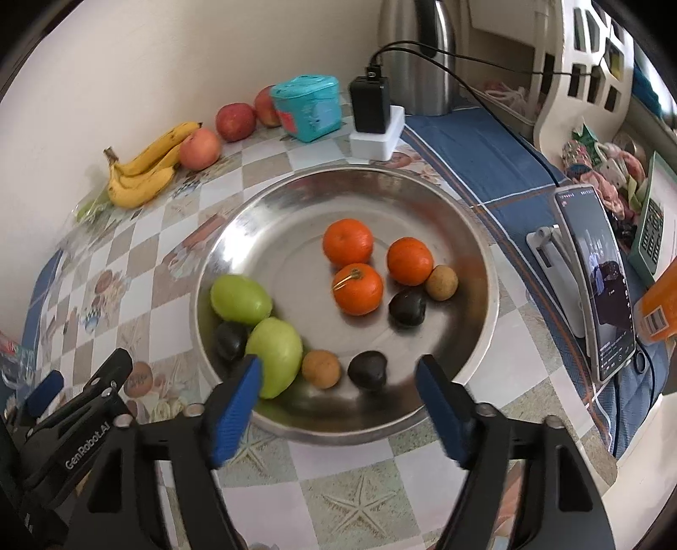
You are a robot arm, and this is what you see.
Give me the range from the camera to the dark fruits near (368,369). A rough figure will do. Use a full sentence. In camera coordinates, the dark fruits near (368,369) has a depth of 0.16m.
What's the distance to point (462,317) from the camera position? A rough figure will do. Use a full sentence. The range from the camera to point (462,317) is 0.17m.
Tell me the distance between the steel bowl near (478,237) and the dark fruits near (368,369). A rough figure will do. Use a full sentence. The actual distance between the steel bowl near (478,237) and the dark fruits near (368,369) is close to 0.12m.
